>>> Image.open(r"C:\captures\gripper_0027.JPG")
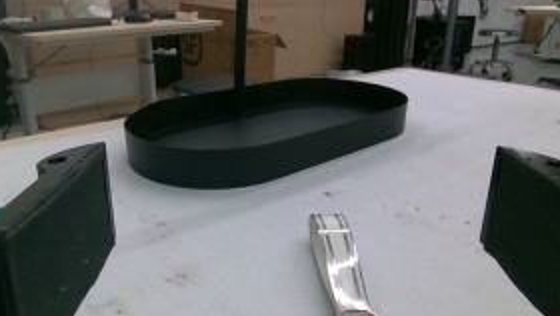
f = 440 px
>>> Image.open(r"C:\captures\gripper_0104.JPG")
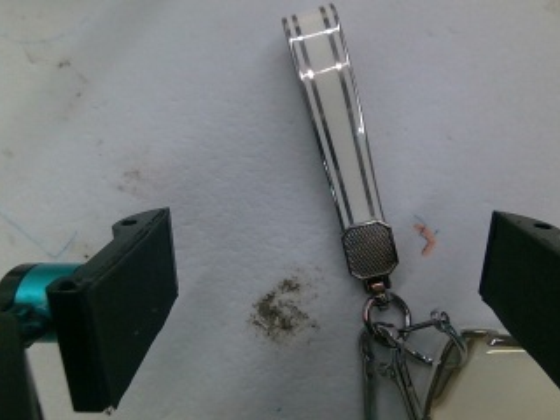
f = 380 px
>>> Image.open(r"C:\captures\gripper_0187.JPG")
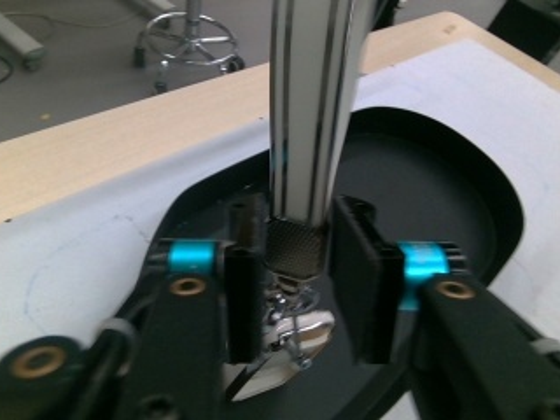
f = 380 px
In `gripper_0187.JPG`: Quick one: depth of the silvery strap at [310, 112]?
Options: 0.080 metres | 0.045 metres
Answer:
0.080 metres
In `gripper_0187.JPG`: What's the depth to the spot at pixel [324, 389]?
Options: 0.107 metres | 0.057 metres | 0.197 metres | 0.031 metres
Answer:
0.197 metres
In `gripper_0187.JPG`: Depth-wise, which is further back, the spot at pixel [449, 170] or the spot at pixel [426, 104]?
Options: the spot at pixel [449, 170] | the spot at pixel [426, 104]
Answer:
the spot at pixel [426, 104]
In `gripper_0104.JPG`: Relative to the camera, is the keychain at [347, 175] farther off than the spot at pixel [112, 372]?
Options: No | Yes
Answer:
Yes
